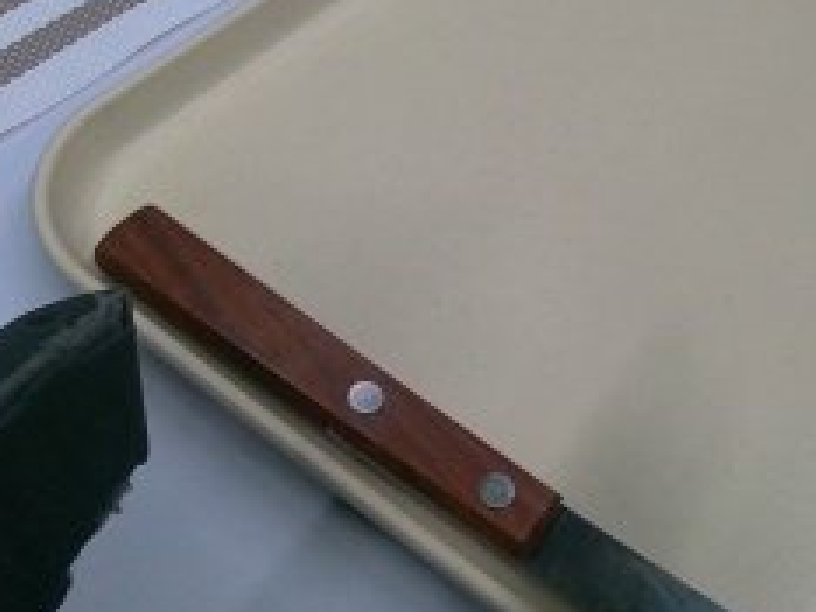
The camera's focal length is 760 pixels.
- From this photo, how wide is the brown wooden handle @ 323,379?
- 1.3 cm.
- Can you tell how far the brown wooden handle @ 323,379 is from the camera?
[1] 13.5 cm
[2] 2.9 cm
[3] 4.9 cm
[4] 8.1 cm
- 1
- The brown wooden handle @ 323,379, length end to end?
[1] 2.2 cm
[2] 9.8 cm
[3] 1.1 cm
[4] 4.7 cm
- 2
